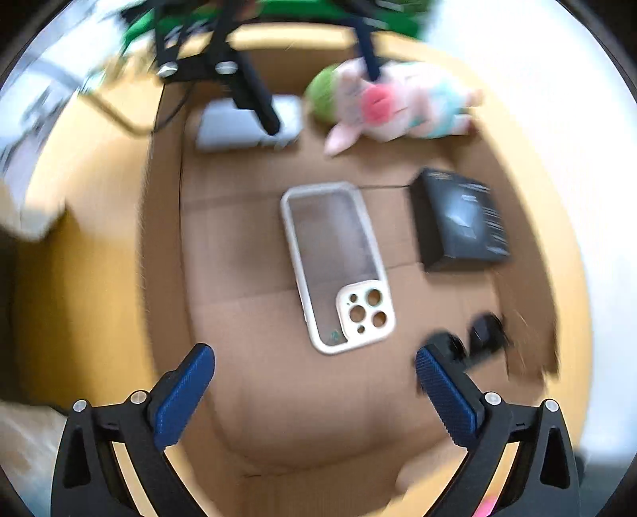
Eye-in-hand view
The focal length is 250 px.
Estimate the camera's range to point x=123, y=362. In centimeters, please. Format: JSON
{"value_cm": 19.3}
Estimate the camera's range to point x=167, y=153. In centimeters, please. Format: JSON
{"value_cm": 19.6}
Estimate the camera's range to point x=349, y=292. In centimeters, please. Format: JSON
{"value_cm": 24.3}
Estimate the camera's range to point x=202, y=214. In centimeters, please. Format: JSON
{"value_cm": 24.2}
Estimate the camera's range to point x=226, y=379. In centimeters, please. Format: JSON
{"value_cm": 20.8}
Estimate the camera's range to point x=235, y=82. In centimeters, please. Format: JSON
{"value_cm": 11.3}
